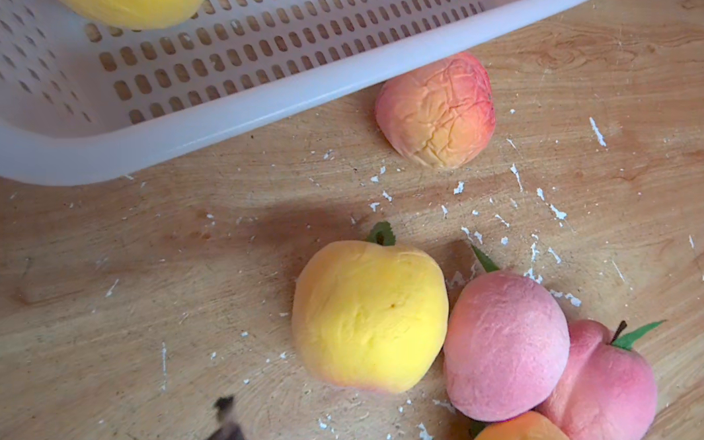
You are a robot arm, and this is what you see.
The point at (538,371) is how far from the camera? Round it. About 22 centimeters from the camera.
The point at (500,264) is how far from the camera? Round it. About 31 centimeters from the camera.
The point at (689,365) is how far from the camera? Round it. About 33 centimeters from the camera.
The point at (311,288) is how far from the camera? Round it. About 22 centimeters from the camera.
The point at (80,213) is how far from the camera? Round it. About 26 centimeters from the camera.
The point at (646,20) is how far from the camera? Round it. About 40 centimeters from the camera.
